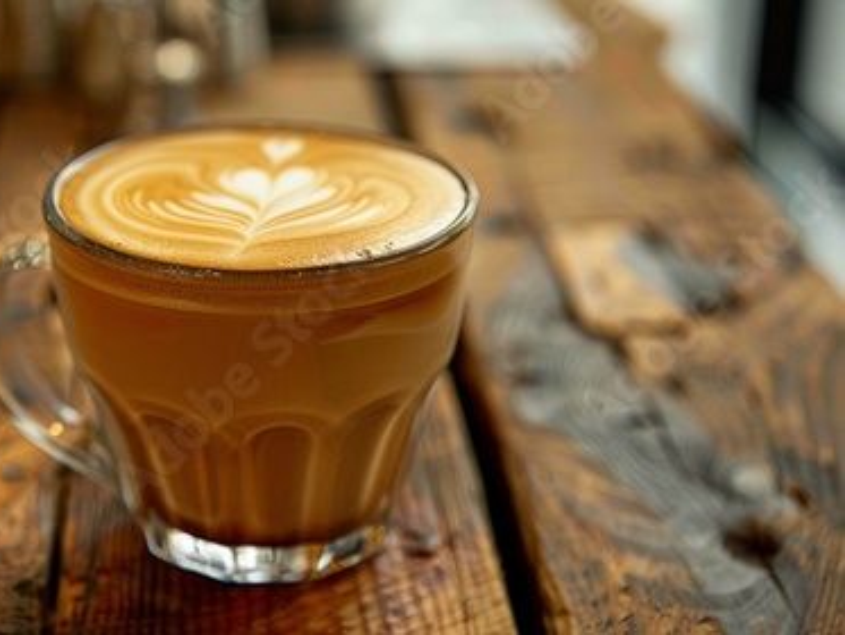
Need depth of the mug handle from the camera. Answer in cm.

61 cm

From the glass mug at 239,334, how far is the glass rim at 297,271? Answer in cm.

2 cm

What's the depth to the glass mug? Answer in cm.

49 cm

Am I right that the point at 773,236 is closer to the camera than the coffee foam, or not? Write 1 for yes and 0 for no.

0

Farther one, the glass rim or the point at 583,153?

the point at 583,153

